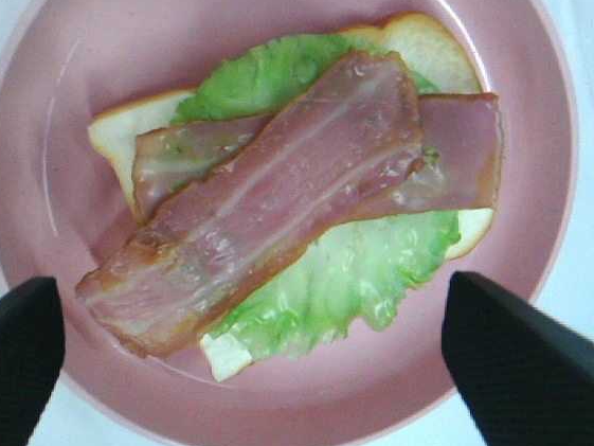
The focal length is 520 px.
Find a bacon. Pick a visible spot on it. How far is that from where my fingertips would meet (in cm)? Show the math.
Where the fingertips would meet: pixel (252, 311), depth ≈ 12.1 cm
Bacon: pixel (343, 144), depth ≈ 17.4 cm
Forward = object depth - fingertip depth = 17.4 - 12.1 = 5.3 cm
Right of the fingertips ≈ 3.0 cm
Down from the fingertips ≈ -4.1 cm
Distance = sqrt(forward^2 + right^2 + down^2) = sqrt(5.3^2 + 3.0^2 + (-4.1)^2) = 7.3 cm
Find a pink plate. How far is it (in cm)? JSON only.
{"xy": [131, 21], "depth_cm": 18.2}
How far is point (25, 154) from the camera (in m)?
0.179
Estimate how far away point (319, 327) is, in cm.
19.7
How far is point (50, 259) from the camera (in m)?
0.188
